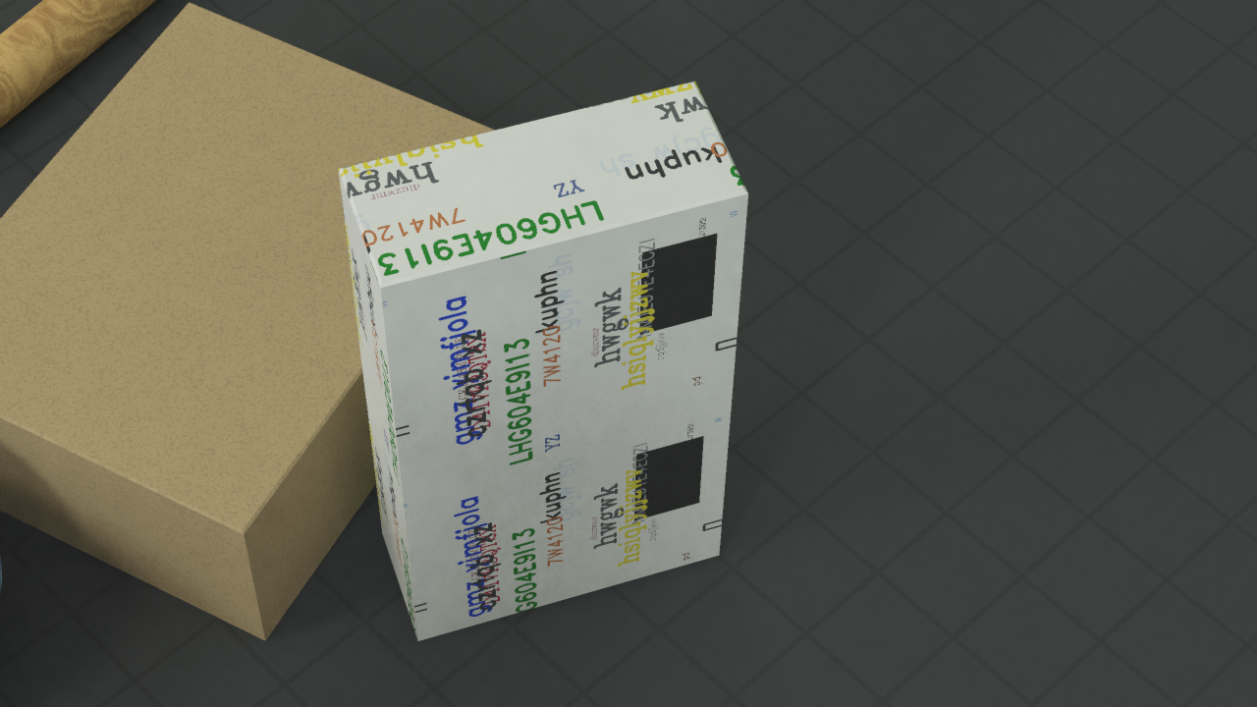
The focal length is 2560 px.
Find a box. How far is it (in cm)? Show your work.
Position in the image: (198, 318)
Endpoints: (101, 559), (312, 53)
Apparent span = sqrt((312 - 101)^2 + (559 - 53)^2) = 548 px
True span ≈ 17.5 cm
Depth = focal length * true span / apparent span = 2560 * 17.5 / 548 = 81.8 cm
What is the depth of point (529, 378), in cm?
67.9
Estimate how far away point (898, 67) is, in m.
0.91
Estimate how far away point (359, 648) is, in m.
0.77
